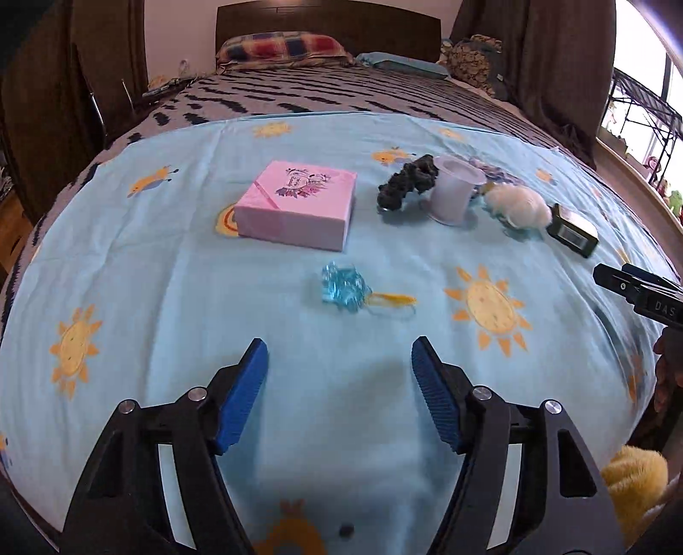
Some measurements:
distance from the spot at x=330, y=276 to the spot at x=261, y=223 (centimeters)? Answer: 5.9 cm
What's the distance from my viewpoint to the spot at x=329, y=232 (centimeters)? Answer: 16.2 cm
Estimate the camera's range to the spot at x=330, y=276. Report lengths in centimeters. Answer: 14.9 cm
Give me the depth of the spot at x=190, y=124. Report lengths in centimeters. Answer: 37.1 cm
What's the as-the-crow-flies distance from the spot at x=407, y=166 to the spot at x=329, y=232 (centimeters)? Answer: 7.4 cm
